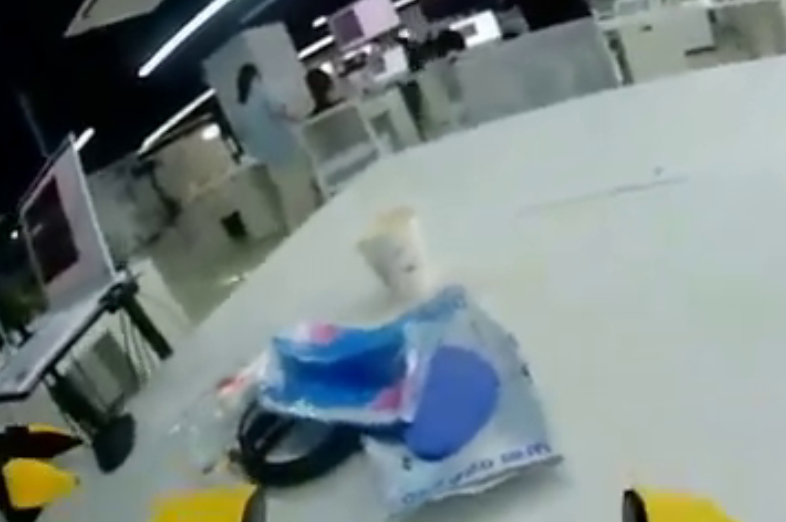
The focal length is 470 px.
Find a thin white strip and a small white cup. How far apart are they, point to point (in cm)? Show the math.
Thin white strip: at (209, 12), depth ≈ 389.9 cm
Small white cup: at (395, 253), depth ≈ 45.6 cm
Gap in the image plane ≈ 367.2 cm
Depth gap = 389.9 - 45.6 = 344.3 cm
Straight-line distance = sqrt(gap in the image plane^2 + depth gap^2) = sqrt(367.2^2 + 344.3^2) = 503.4 cm
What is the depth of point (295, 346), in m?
0.377
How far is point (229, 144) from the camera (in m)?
5.036
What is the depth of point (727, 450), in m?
0.202
